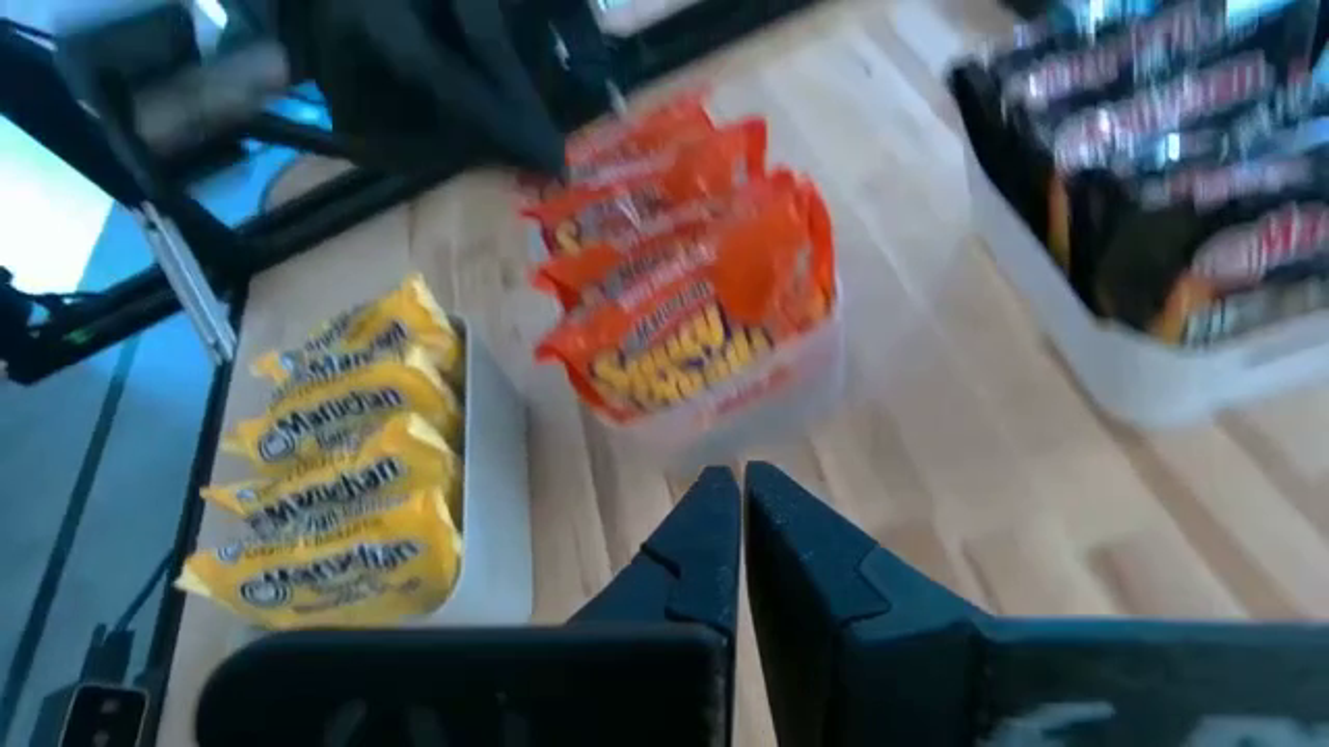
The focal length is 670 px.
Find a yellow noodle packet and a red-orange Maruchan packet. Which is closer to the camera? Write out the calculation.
Yellow noodle packet: at (324, 418), depth ≈ 37.1 cm
Red-orange Maruchan packet: at (648, 345), depth ≈ 30.5 cm
Depths: 30.5 < 37.1
Closer to the camera: red-orange Maruchan packet
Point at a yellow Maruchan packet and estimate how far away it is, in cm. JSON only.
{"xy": [354, 577], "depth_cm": 31.9}
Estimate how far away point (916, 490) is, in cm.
34.9
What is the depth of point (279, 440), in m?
0.373
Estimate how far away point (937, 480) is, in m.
0.349
